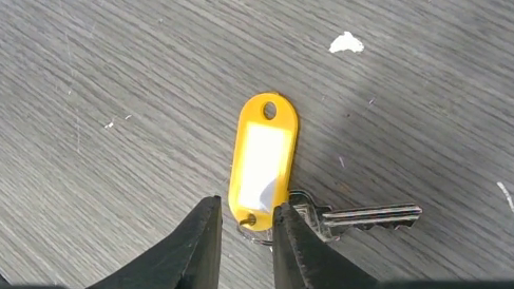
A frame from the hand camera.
What left-right shift would put the TCP in line with the brass key @ column 329, row 220, in cm?
Answer: 2.8cm right
sideways move needed to align with the yellow-tagged key @ column 267, row 122, in cm?
Answer: 0.7cm right
How far must I push the gripper forward so the fingertips line up with the yellow-tagged key @ column 267, row 122, in cm?
Answer: 2.3cm
For this image, determine the depth of the brass key @ column 329, row 220. Give it in cm.
Answer: 15.2cm
